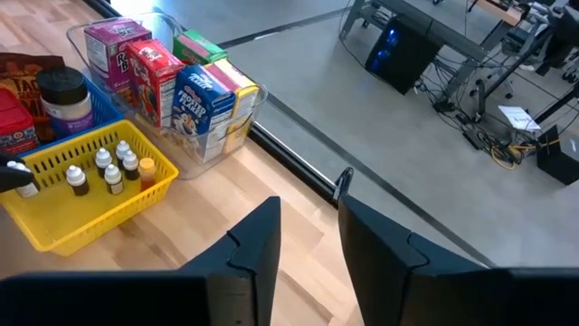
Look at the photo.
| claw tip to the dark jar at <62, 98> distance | 35 centimetres |
